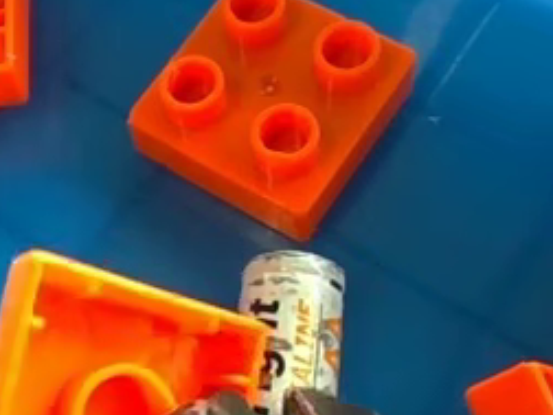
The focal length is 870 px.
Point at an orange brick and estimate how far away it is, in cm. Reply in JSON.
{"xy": [273, 102], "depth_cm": 12.3}
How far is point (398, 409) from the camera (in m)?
0.117
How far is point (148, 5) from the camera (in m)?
0.144
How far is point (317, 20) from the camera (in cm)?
12.6
